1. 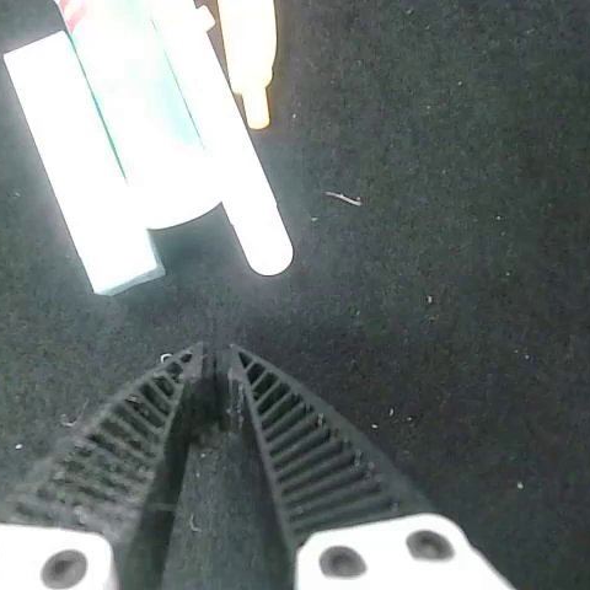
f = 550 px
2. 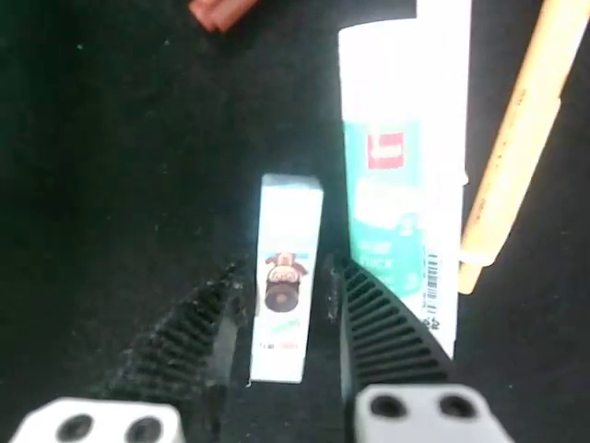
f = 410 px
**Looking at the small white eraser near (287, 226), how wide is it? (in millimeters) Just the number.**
16

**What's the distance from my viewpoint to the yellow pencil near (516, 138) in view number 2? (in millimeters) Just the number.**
113

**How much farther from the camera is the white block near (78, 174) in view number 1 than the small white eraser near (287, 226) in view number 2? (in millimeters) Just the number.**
39

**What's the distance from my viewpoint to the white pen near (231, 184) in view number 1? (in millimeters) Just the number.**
148

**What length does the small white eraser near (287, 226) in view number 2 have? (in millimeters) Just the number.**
65

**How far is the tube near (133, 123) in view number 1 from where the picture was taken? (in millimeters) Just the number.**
151

